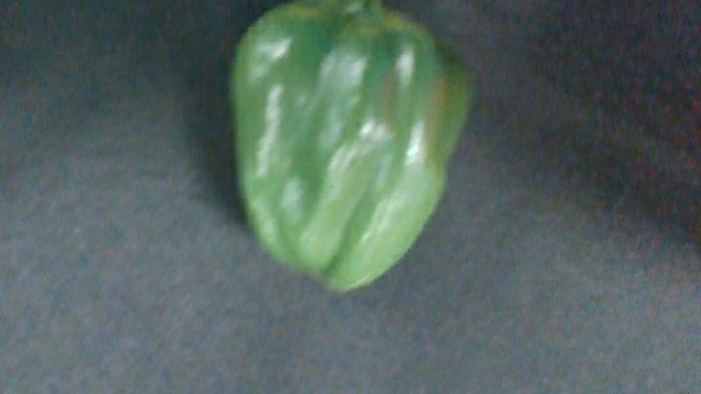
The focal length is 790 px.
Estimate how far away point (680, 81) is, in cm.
18.6
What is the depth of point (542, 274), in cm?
18.8
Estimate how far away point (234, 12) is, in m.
0.19
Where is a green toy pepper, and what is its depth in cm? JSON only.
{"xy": [351, 97], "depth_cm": 14.7}
